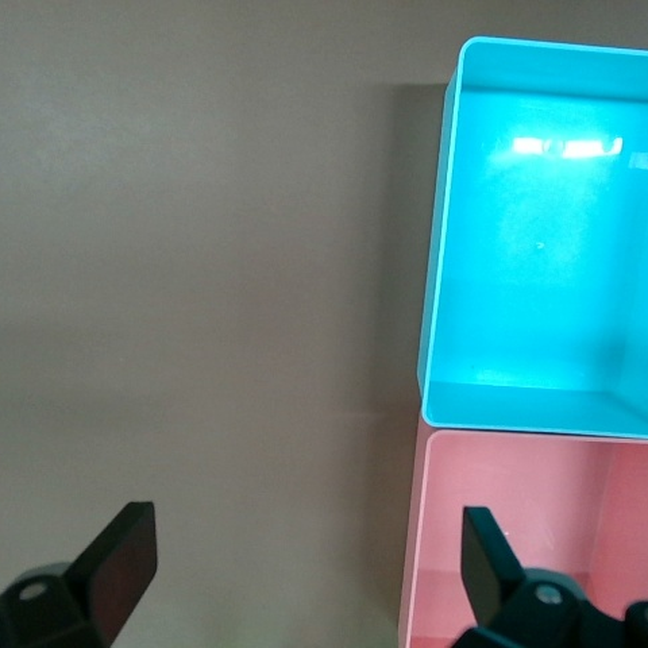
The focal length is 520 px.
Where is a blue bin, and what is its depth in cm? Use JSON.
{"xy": [589, 169], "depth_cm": 51.4}
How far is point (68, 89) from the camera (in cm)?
49.4
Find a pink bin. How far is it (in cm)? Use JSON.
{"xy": [582, 505], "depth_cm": 58.7}
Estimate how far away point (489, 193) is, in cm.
51.7
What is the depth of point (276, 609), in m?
0.614
